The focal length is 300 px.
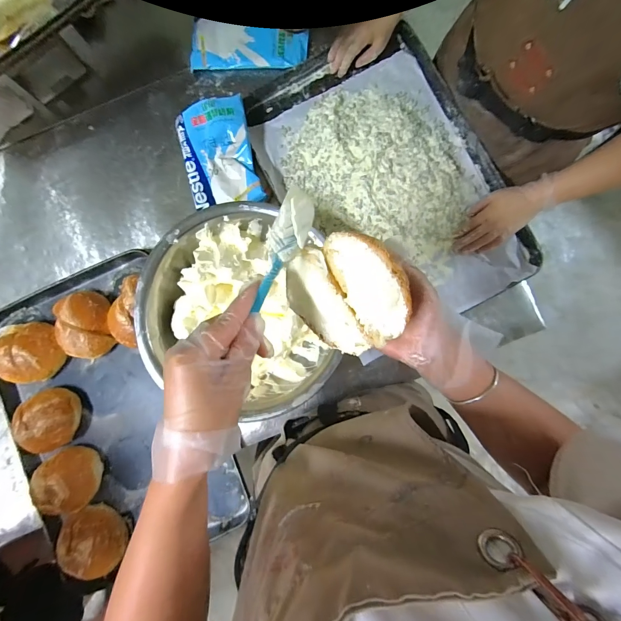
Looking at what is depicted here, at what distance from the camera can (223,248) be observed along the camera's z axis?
22.40 inches

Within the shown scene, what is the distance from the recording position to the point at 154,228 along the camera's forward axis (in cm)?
64.6

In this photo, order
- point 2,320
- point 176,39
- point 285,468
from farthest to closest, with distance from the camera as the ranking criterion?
1. point 176,39
2. point 2,320
3. point 285,468

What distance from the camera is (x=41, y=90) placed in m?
0.675

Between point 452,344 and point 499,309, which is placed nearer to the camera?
point 452,344

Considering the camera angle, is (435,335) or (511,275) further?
(511,275)

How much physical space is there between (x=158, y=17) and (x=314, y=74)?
47.4cm

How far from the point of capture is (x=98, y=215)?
2.159ft

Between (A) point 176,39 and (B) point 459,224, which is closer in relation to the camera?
(B) point 459,224

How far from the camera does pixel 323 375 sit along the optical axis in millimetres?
512

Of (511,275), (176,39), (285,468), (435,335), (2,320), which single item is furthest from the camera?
(176,39)

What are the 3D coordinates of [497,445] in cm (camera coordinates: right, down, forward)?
(20.8, 15.0, 33.4)

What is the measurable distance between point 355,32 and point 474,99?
0.273m

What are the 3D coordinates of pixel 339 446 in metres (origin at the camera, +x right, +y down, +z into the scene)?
(0.035, 0.165, 0.364)

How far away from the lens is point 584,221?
1.430 meters

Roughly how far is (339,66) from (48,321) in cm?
83.4

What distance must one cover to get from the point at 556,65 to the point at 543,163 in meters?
0.214

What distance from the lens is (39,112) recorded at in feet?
2.279

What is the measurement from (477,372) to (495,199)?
0.411m

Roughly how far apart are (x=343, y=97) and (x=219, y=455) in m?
0.706

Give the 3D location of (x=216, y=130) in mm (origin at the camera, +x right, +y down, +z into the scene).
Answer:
(-187, -358, 597)

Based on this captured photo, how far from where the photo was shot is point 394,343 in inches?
12.96

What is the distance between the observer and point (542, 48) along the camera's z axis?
0.409 meters
